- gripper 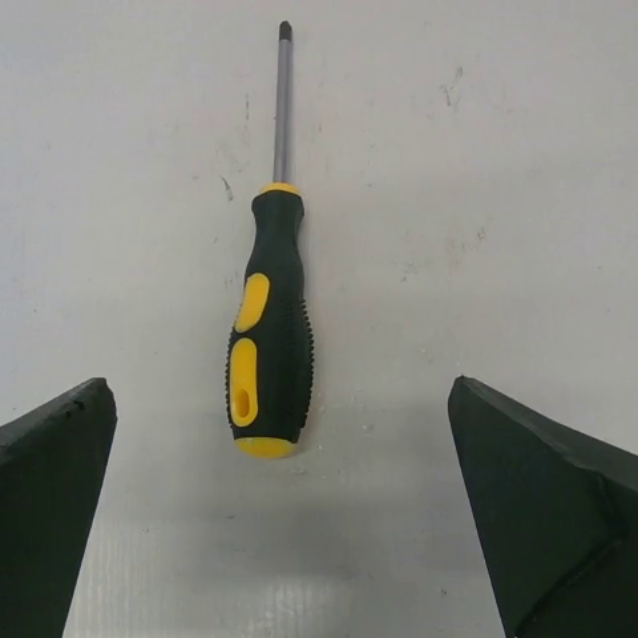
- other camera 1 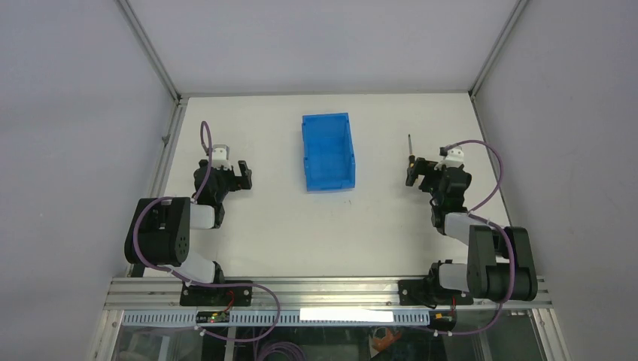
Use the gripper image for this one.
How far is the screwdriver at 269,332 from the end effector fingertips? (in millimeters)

Around 42 millimeters.

